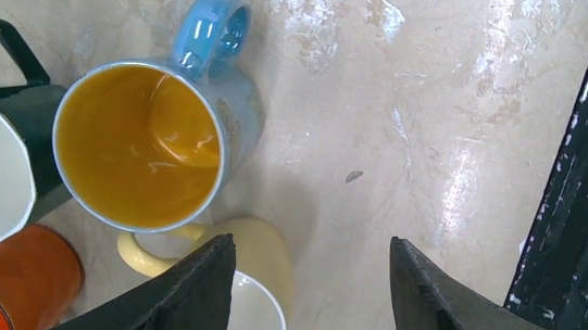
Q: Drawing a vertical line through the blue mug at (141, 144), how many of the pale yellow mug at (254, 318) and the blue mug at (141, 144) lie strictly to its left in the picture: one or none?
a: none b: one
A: a
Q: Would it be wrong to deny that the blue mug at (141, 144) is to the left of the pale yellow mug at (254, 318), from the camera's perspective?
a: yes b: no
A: a
